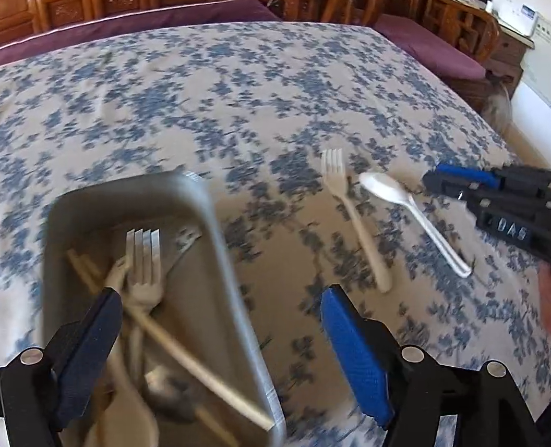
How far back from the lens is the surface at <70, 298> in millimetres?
Depth: 197 mm.
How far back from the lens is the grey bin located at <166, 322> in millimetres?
Depth: 213 mm.
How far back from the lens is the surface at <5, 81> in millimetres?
Depth: 388 mm.
